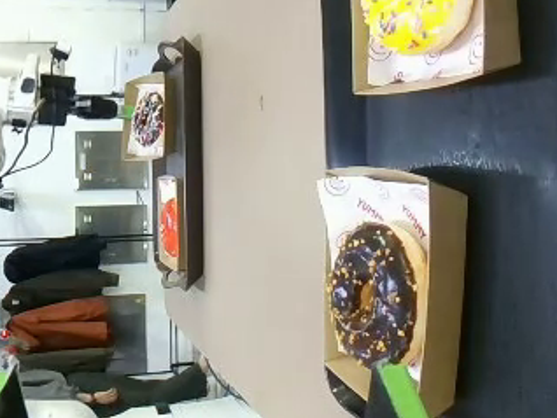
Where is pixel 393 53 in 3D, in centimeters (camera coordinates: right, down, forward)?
(7.0, -9.3, 37.1)

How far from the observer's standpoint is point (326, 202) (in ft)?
1.442

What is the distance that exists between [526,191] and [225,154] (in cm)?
55.6

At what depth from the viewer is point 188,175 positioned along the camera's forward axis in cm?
91.5

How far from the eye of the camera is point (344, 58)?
1.495ft

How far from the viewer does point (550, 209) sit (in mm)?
290

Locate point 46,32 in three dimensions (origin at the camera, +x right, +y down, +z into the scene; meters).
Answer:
(-1.565, -1.223, 4.032)

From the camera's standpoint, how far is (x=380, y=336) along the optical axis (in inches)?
15.10

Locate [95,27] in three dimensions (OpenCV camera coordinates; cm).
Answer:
(-124.0, -126.6, 413.4)

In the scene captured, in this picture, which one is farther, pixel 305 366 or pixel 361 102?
pixel 305 366

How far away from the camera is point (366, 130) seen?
0.457m

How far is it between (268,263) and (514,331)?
0.386 metres

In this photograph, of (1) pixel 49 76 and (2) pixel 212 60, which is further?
(1) pixel 49 76

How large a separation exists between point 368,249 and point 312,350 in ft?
0.677

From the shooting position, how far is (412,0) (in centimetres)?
33.3

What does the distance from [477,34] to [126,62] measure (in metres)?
4.167

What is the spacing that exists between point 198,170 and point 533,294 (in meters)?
0.676

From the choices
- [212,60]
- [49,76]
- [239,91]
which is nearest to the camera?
[239,91]

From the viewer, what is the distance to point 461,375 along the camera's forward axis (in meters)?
0.355

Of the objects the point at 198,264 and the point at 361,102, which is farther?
the point at 198,264

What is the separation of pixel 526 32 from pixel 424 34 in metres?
0.058

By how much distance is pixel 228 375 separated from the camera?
826 millimetres

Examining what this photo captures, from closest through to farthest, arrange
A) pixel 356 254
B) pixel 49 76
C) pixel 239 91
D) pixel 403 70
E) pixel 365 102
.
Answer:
pixel 403 70, pixel 356 254, pixel 365 102, pixel 239 91, pixel 49 76
